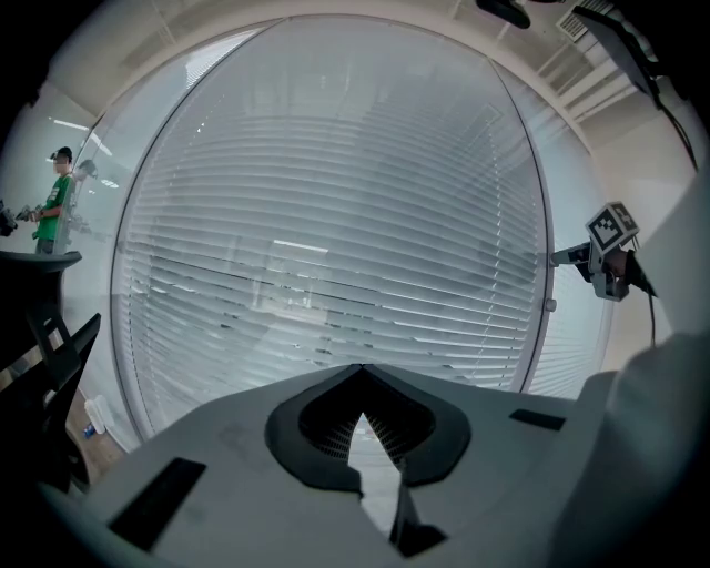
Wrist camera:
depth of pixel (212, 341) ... 22.0 cm
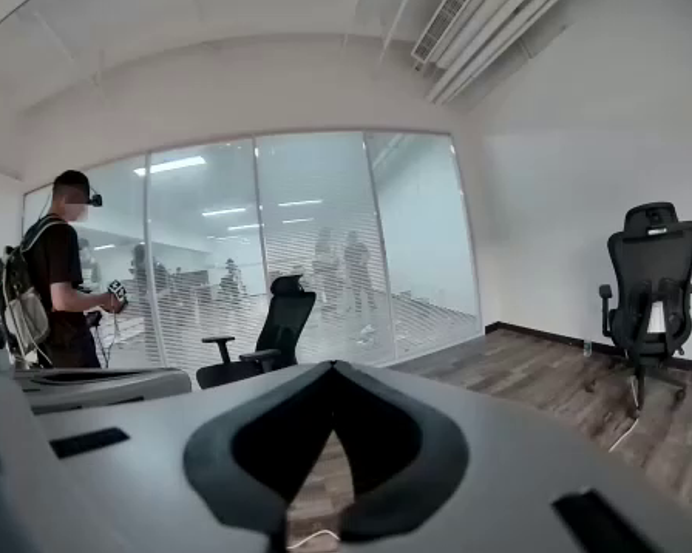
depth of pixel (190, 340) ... 181.2 cm
